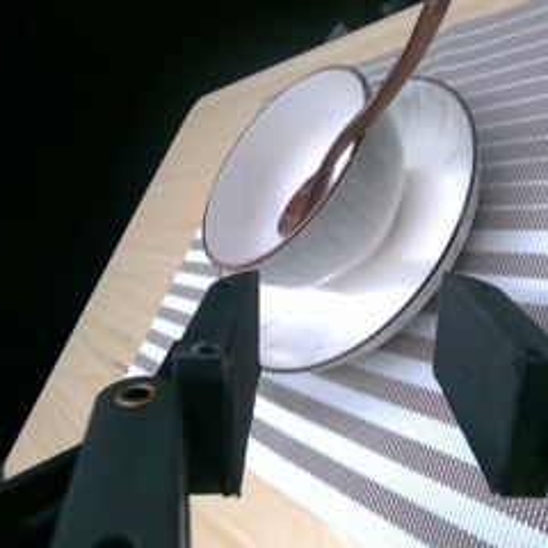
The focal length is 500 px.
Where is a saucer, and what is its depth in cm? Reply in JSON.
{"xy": [329, 320], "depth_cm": 27.0}
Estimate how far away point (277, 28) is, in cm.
140.8
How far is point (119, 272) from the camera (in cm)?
56.8
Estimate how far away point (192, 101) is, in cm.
126.6
